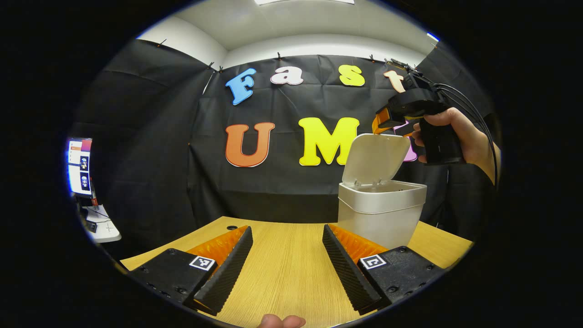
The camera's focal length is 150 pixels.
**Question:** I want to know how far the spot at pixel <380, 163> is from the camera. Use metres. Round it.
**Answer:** 0.34 metres

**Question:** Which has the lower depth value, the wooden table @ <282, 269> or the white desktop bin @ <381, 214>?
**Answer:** the white desktop bin

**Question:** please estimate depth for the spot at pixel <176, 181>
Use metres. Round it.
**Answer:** 0.60 metres

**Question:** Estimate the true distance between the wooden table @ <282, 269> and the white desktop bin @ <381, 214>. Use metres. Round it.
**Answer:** 0.30 metres

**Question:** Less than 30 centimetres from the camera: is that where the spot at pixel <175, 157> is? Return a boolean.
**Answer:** false

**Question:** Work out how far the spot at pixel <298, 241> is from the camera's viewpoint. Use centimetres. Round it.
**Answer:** 47 centimetres

